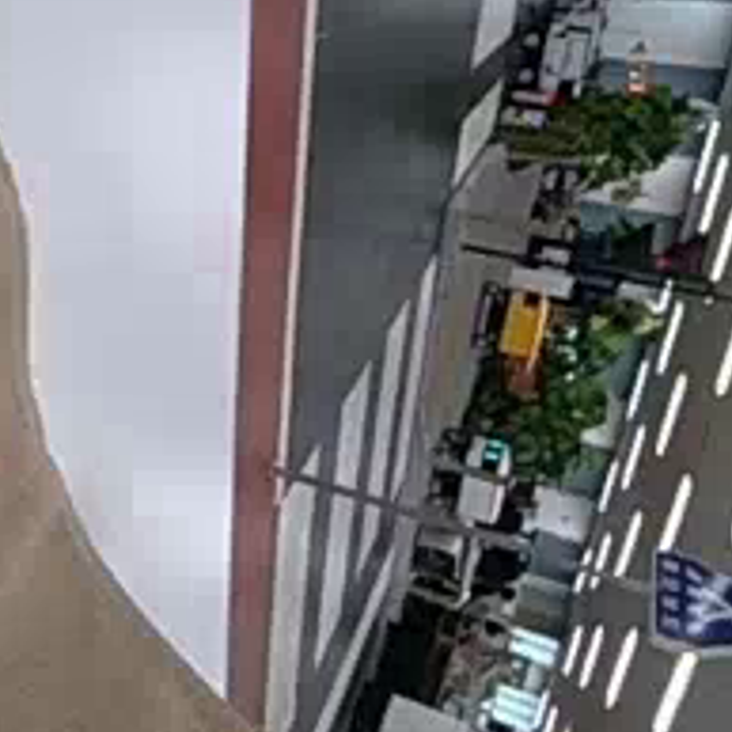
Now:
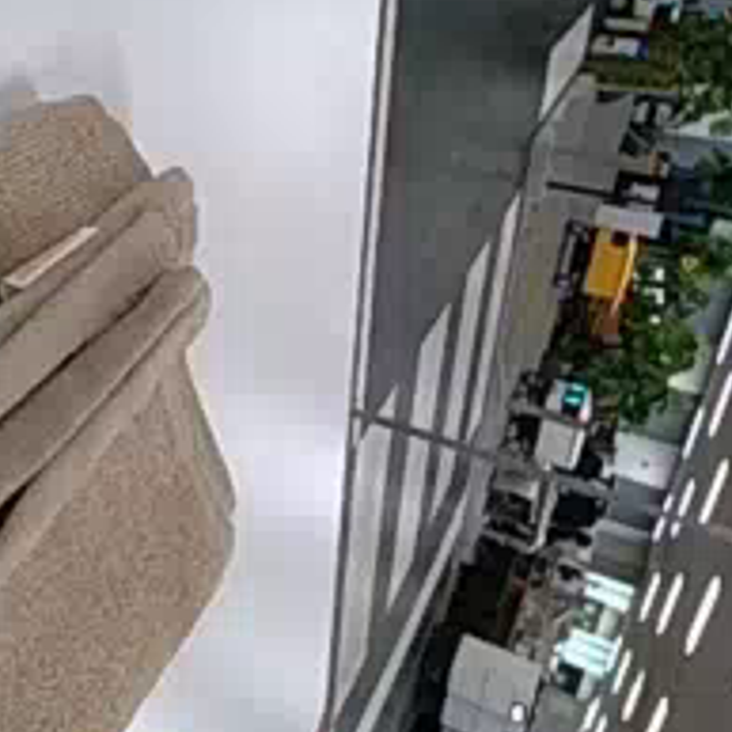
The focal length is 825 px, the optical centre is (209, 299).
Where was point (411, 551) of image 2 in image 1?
[337, 611]
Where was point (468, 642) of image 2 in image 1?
[397, 702]
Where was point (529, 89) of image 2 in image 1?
[442, 156]
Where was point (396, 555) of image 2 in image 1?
[322, 615]
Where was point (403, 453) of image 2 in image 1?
[328, 510]
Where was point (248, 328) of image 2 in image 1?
[120, 384]
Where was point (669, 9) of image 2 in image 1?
[571, 84]
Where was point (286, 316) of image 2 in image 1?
[160, 374]
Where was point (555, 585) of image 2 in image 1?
[482, 641]
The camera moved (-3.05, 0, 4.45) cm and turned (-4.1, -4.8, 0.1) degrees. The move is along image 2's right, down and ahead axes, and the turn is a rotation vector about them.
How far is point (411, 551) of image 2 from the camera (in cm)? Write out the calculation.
Match in image 1: (337, 611)
Lens distortion: small
With the camera's turn undone = (337, 611) rotated by (4.1, 4.8, -0.1) degrees = (405, 549)
Shift in x = 405 - 411 = -6 px, too small to triangulate
Estimated depth ≈ 597.0 cm
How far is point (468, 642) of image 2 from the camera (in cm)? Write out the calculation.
Match in image 1: (397, 702)
Lens distortion: small
With the camera's turn undone = (397, 702) rotated by (4.1, 4.8, -0.1) degrees = (465, 639)
Shift in x = 465 - 468 = -3 px, too small to triangulate
Estimated depth ≈ 811.5 cm
